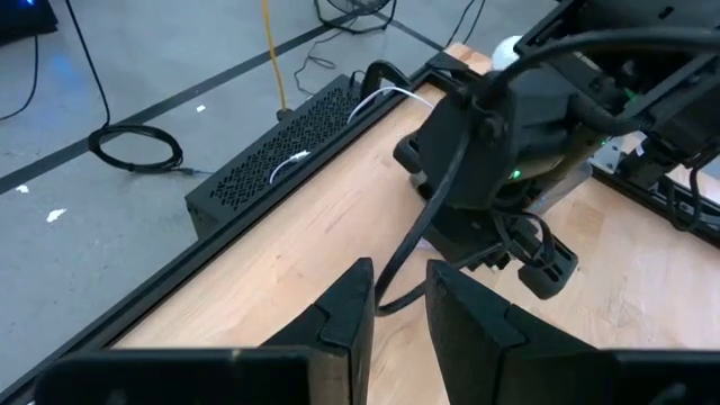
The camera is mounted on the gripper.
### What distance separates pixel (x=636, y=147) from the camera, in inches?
21.3 inches

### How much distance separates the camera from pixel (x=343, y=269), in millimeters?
393 millimeters

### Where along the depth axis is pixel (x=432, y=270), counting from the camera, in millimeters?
98 millimeters

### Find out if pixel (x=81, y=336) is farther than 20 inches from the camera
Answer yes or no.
No

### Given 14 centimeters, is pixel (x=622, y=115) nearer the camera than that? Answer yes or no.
No

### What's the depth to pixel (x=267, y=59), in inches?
79.2 inches

